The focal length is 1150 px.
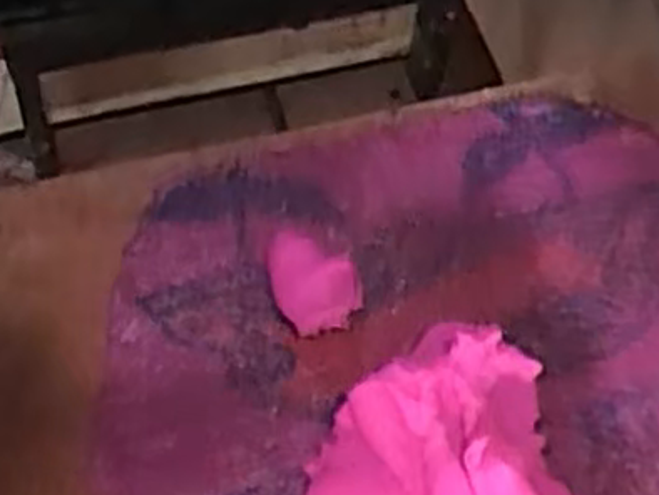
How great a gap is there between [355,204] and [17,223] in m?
0.17

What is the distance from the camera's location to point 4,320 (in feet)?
1.73

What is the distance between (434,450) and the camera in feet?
1.54

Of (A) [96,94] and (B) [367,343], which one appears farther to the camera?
(A) [96,94]

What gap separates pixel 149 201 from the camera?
55.4 centimetres

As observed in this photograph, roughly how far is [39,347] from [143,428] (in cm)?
6.3

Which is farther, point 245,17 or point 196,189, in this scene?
point 245,17

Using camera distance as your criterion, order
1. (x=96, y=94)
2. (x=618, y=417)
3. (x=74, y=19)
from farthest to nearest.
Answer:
(x=96, y=94), (x=74, y=19), (x=618, y=417)

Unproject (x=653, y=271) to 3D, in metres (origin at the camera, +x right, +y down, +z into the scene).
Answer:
(0.160, 0.012, 0.571)

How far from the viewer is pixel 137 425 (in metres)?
0.51

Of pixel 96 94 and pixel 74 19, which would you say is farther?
pixel 96 94

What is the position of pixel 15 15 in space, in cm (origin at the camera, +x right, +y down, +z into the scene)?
(-18.8, -13.9, 69.3)

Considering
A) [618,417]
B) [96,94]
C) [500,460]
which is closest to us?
[500,460]

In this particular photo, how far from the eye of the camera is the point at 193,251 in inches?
21.64

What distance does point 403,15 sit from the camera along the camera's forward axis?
849 mm

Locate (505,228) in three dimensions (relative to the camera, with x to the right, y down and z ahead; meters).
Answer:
(0.088, -0.009, 0.573)

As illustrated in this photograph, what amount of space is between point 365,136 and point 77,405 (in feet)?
0.66

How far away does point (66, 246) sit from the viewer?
1.785 feet

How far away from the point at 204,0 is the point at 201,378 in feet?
0.88

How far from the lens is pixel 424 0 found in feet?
2.54

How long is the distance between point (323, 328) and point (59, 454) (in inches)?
5.17

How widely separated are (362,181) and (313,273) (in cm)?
7.8

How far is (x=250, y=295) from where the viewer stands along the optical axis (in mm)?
547
